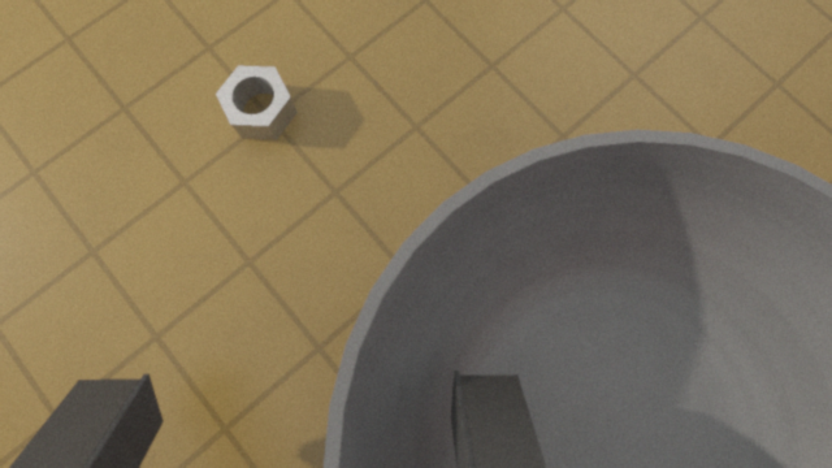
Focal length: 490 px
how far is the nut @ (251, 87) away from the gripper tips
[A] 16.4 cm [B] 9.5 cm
B
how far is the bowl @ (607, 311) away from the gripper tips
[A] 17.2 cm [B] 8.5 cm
B
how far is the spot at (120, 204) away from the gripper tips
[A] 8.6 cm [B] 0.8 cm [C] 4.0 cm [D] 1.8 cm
A
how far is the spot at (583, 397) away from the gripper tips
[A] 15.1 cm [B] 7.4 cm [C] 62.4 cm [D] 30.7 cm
B
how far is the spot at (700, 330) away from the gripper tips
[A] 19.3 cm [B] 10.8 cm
B
